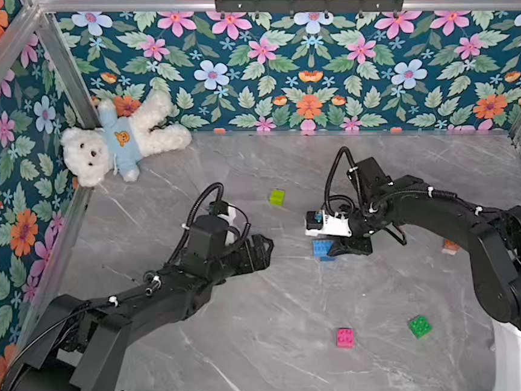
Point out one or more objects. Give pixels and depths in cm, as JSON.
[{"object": "white teddy bear blue shirt", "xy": [120, 142], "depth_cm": 109.7}, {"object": "black hook rail", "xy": [227, 2], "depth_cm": 93.0}, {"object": "pink lego brick", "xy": [344, 335], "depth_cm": 85.9}]
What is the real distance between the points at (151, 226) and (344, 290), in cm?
46.9
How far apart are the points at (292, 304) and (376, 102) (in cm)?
58.1
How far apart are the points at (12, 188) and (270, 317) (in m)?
0.60
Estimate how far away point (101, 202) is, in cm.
109.6
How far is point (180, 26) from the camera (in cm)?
101.5
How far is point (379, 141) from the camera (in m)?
1.22
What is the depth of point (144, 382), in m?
0.82
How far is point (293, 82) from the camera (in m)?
1.14
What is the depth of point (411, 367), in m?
0.84
